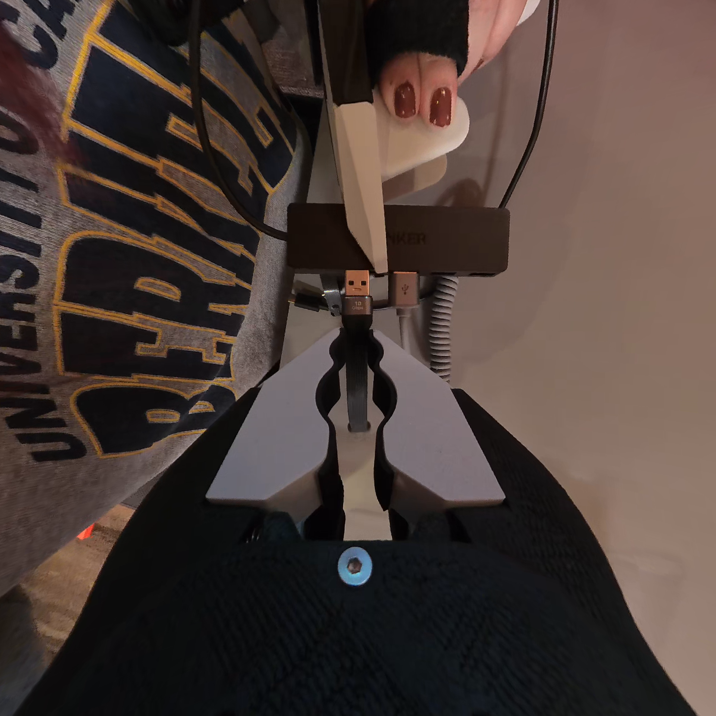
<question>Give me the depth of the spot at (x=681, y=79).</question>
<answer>Approximately 199 millimetres.</answer>
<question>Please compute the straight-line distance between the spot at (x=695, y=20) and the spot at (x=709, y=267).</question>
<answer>Around 157 millimetres.</answer>
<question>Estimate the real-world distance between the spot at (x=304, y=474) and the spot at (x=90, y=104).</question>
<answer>It's about 186 millimetres.</answer>
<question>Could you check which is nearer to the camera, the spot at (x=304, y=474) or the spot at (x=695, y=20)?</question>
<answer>the spot at (x=304, y=474)</answer>
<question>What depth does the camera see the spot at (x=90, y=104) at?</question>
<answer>It's roughly 133 millimetres from the lens.</answer>
